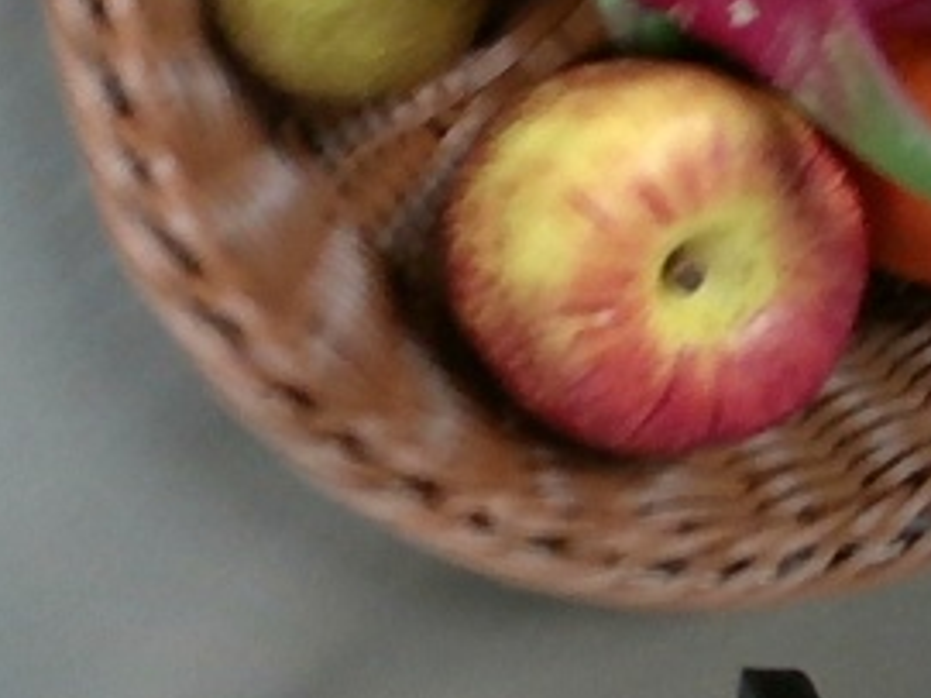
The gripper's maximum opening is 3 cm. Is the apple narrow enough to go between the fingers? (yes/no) no
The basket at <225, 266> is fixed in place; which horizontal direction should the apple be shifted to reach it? left
